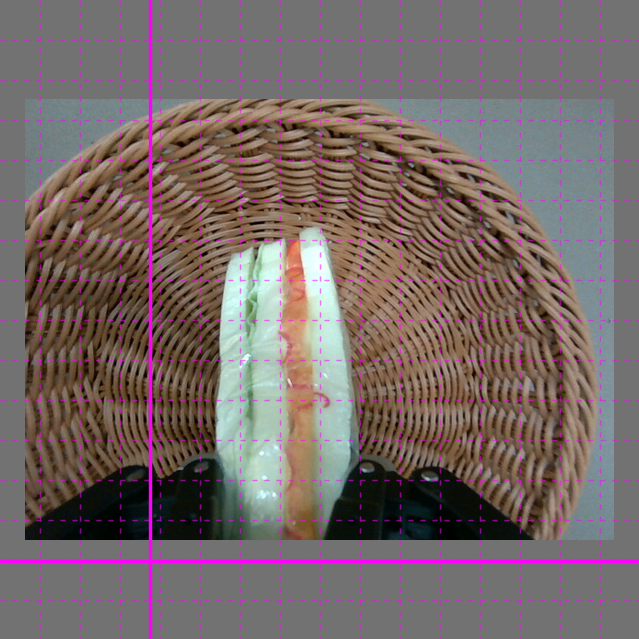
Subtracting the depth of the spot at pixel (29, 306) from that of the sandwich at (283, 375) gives -41 millimeters.
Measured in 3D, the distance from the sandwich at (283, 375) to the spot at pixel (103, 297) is 127 millimeters.
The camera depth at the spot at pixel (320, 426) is 118 millimeters.
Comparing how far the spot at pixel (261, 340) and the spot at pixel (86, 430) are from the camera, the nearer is the spot at pixel (261, 340).
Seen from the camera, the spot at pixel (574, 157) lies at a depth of 209 millimeters.
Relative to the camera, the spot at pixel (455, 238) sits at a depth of 173 millimeters.
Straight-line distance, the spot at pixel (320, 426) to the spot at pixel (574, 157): 219 millimeters.
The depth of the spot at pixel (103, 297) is 190 millimeters.
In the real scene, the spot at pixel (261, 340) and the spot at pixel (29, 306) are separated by 119 millimeters, point to point.
